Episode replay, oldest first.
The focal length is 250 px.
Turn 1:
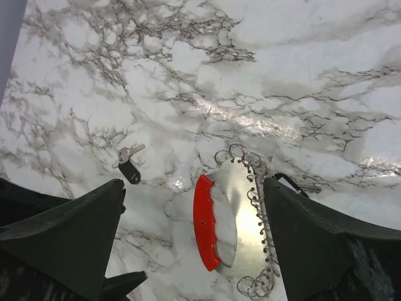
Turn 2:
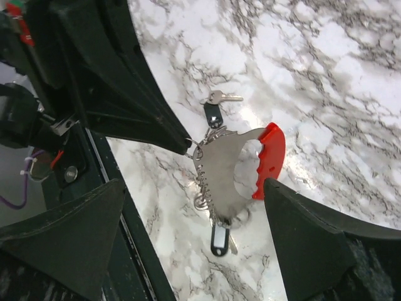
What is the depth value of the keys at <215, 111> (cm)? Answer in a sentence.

The distance between the lens and the keys at <215, 111> is 35.7 cm.

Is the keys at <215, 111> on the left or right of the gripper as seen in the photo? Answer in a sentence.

Aligning the TCP with the keys at <215, 111> requires a shift to the right.

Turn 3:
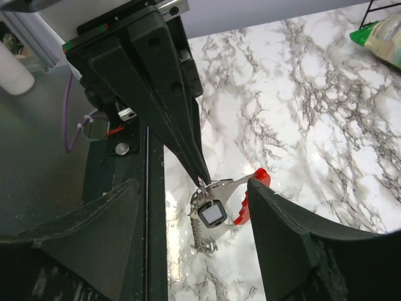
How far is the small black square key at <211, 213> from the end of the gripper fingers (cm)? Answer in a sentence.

Right now, the small black square key at <211, 213> is 6.2 cm from the gripper tips.

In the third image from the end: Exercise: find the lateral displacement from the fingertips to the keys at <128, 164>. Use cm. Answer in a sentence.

The lateral shift required before the jaws line up with the keys at <128, 164> is 10.5 cm left.

